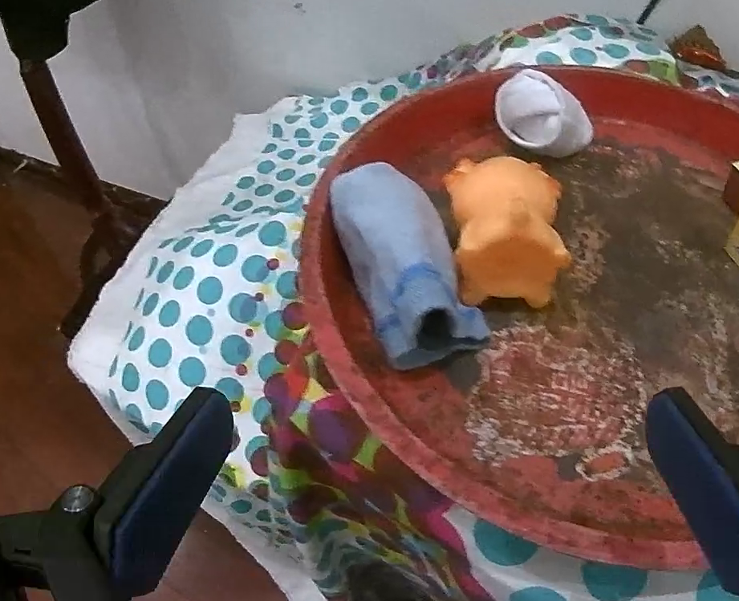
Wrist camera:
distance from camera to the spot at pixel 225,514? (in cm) 53.1cm
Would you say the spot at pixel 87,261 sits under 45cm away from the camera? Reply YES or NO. NO
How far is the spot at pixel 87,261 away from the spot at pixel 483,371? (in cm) 103.6cm
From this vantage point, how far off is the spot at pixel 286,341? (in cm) 39.1cm
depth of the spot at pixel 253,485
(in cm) 34.0cm
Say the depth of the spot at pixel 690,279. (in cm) 21.9cm
